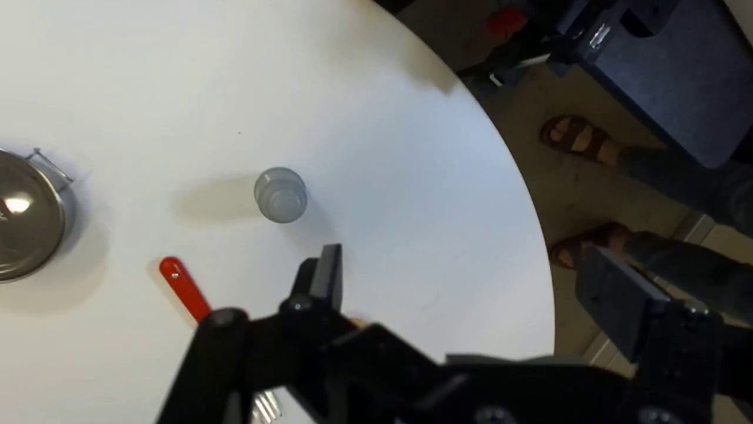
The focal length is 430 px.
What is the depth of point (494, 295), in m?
0.476
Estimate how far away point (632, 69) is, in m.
0.341
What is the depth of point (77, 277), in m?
0.374
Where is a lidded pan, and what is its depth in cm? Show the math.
Pixel: (27, 218)
Edges: (37, 148), (37, 270)
Size in pixels = 270 - 148 = 122 px
Real size: about 9.6 cm
Depth = focal length * real size / size in pixels = 430 * 9.6 / 122 = 33.8 cm
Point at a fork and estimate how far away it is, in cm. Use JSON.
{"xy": [185, 288], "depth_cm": 38.8}
